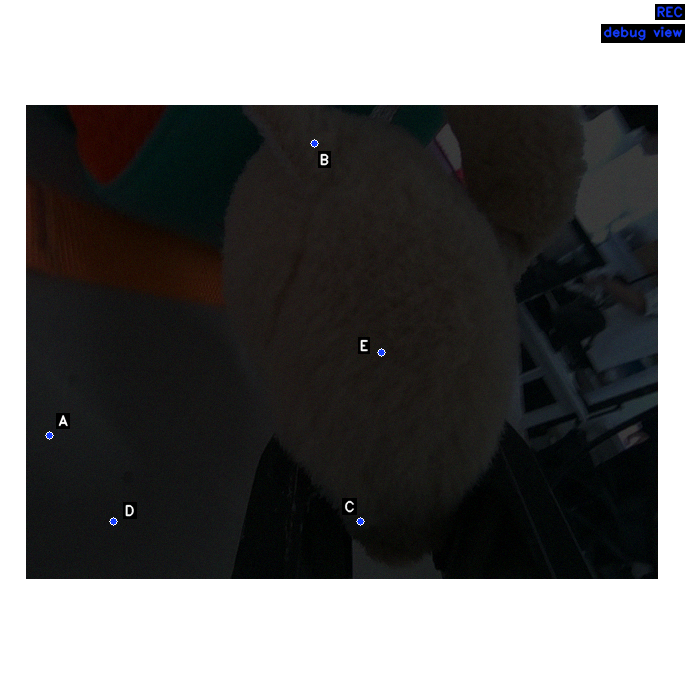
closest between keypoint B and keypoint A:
keypoint B
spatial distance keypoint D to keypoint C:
57 mm
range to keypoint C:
59 mm
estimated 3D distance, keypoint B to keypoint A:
78 mm
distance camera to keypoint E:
54 mm
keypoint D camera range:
82 mm
